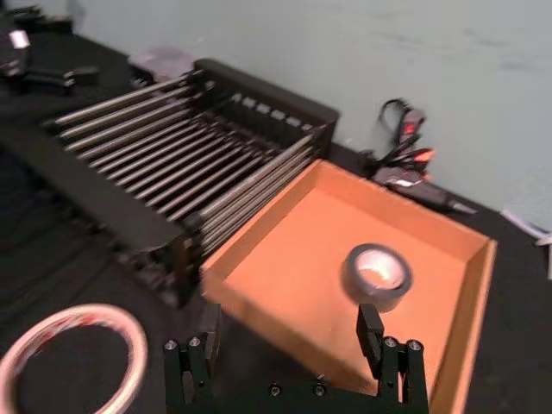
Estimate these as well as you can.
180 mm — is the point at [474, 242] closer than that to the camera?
No.
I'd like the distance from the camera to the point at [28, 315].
261 mm.
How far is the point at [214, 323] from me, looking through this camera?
166 mm.
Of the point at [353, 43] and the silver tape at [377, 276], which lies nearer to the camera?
The silver tape at [377, 276].
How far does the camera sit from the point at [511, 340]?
295 mm.
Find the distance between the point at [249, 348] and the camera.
263 mm.
